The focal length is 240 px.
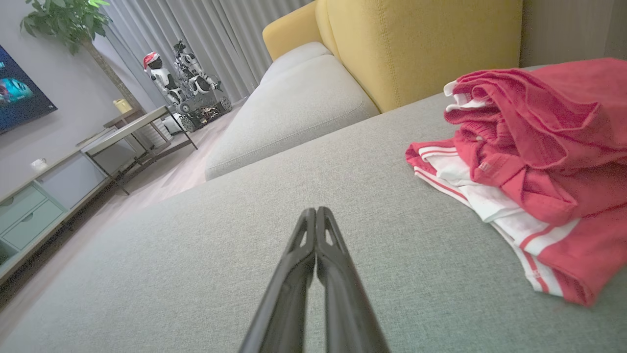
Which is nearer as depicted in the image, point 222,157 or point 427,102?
point 427,102

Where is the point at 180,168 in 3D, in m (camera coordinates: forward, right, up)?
(2.069, -1.148, 0.234)

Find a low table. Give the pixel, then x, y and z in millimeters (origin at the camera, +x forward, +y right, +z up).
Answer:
[132, 129], at (1978, -1512, 554)

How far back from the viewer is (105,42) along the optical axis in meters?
3.004

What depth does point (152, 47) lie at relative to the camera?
3279mm

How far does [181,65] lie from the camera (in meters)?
3.105

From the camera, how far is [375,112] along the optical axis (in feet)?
2.194

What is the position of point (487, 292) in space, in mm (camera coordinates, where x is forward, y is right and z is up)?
(165, 122, -68)

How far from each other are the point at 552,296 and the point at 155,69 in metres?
4.220

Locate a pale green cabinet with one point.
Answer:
[29,215]

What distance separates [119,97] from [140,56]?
0.792 m

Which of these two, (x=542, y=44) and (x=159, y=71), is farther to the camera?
(x=159, y=71)

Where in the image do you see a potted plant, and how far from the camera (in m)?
(68, 19), 2.357 m

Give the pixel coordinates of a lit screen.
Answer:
(19, 98)

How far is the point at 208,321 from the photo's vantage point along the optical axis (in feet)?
0.769

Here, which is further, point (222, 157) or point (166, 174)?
point (166, 174)

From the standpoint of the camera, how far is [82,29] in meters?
2.468

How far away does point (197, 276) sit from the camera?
0.284 meters

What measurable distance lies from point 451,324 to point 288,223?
0.606 feet

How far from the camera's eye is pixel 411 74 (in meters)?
0.534

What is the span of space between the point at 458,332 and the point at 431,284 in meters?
0.035
